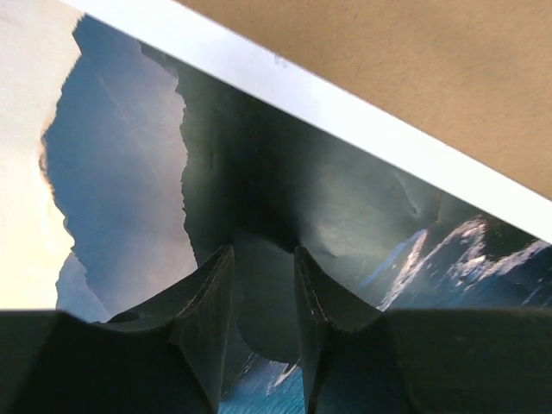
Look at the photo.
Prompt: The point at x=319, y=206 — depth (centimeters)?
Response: Looks like 15.0 cm.

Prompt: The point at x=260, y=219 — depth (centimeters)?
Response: Looks like 15.1 cm.

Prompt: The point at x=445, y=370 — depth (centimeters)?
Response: Looks like 3.0 cm.

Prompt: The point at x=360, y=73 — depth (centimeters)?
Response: Looks like 12.5 cm.

